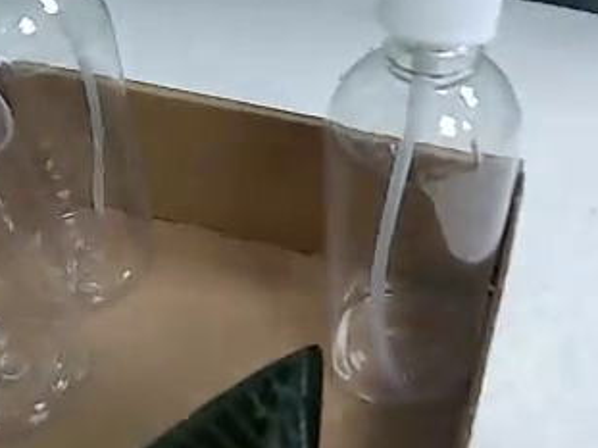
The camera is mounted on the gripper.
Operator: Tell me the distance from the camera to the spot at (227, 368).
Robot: approx. 265 mm
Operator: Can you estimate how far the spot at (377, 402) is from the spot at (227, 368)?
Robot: approx. 47 mm
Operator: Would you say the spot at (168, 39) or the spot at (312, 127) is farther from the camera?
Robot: the spot at (168, 39)
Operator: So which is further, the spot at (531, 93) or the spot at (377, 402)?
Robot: the spot at (531, 93)
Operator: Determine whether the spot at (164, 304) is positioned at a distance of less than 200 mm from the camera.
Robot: no
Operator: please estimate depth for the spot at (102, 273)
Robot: approx. 274 mm
